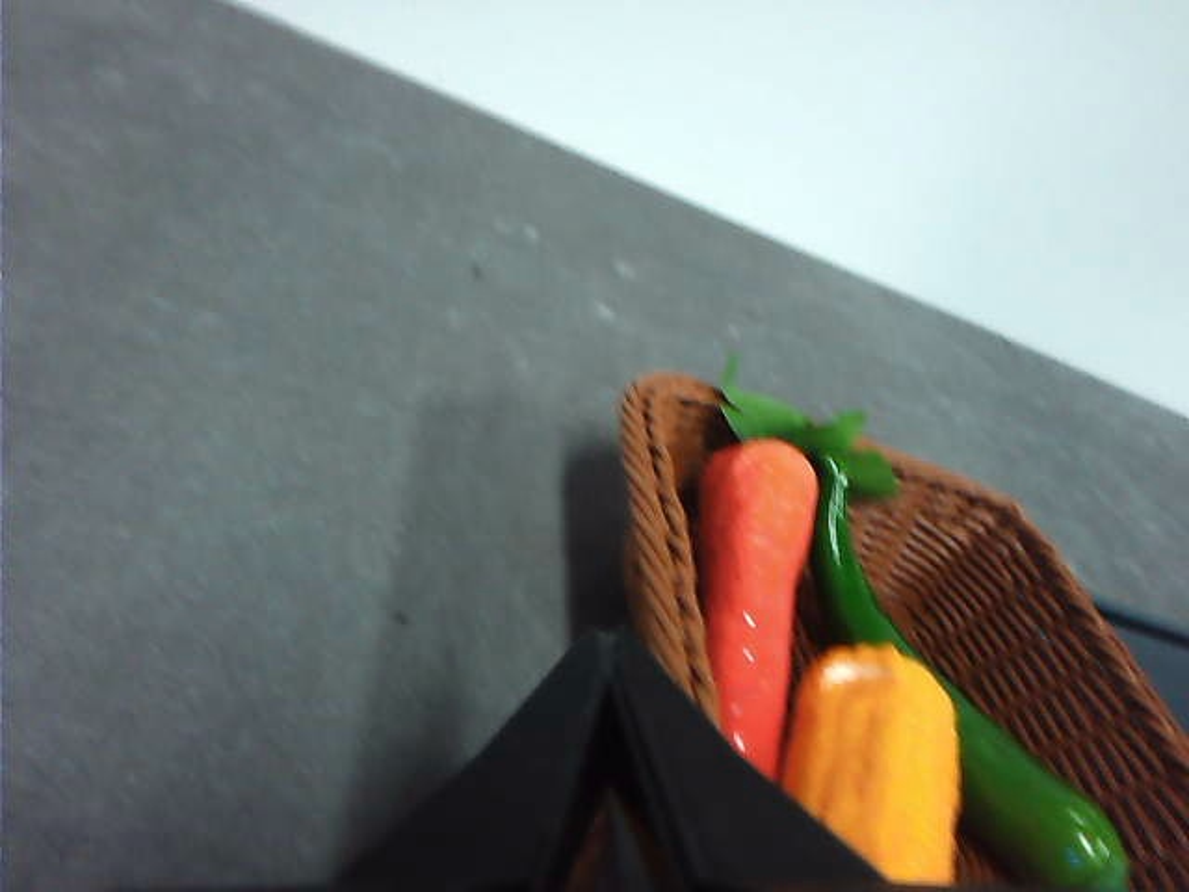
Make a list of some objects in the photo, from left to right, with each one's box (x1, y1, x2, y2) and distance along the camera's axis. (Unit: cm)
- brown wicker basket: [621, 374, 1189, 890], 36.6 cm
- red carrot: [699, 439, 817, 779], 28.2 cm
- yellow bell pepper: [782, 645, 960, 883], 22.4 cm

